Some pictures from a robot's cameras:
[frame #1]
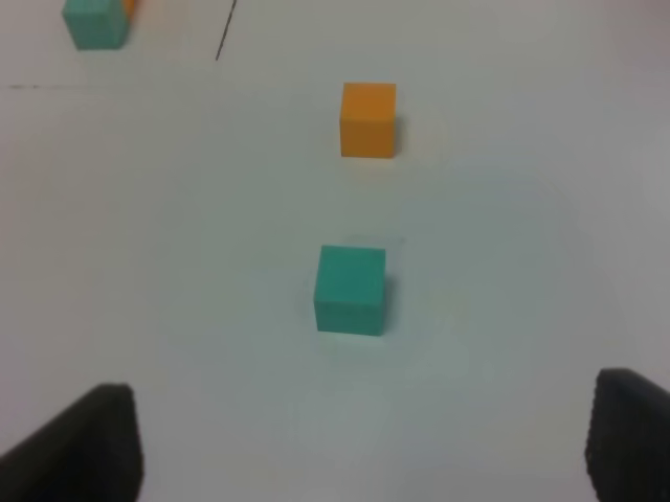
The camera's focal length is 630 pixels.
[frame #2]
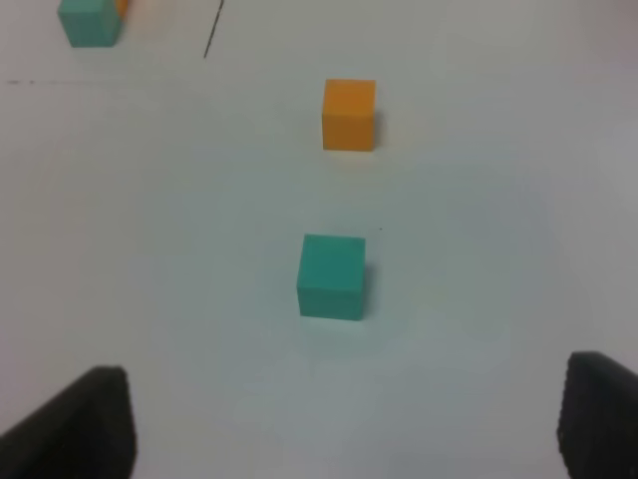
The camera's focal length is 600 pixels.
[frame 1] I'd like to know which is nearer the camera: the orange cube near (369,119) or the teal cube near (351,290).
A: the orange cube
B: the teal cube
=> B
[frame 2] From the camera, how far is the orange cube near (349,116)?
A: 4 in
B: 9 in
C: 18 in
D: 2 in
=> C
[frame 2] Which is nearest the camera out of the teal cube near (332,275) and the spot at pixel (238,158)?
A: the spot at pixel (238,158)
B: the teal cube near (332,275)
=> B
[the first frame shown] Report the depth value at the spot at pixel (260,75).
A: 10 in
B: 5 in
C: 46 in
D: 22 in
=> D
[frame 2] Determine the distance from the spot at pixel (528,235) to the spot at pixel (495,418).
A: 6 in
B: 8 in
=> A
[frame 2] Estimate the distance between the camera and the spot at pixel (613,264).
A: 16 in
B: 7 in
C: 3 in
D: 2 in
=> A
